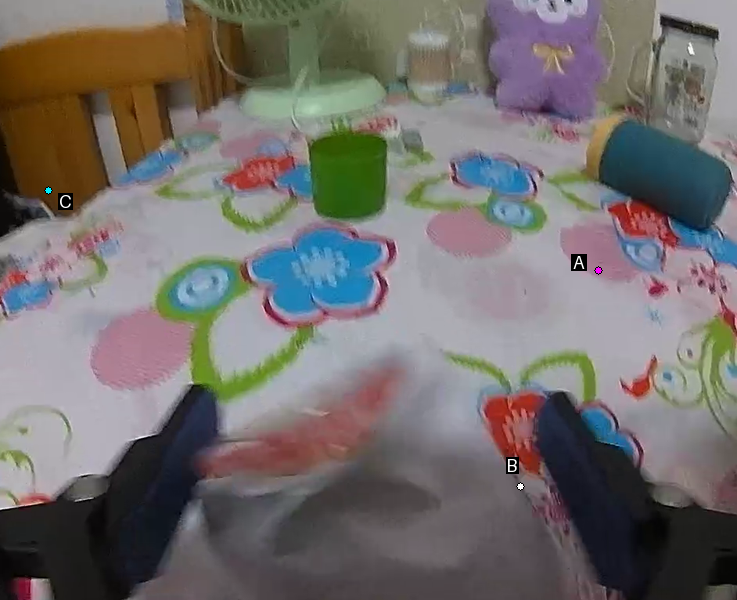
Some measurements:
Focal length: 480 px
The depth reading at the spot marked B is 158 millimetres.
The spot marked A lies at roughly 255 millimetres from the camera.
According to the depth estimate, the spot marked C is 759 millimetres from the camera.
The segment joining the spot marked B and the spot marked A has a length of 150 millimetres.
